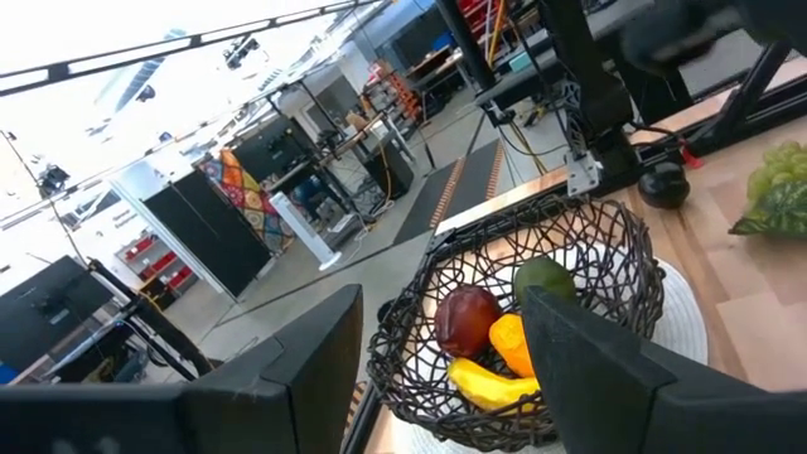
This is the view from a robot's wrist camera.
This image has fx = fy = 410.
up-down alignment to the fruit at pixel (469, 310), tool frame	down: 195 millimeters
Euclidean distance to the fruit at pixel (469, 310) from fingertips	380 millimeters
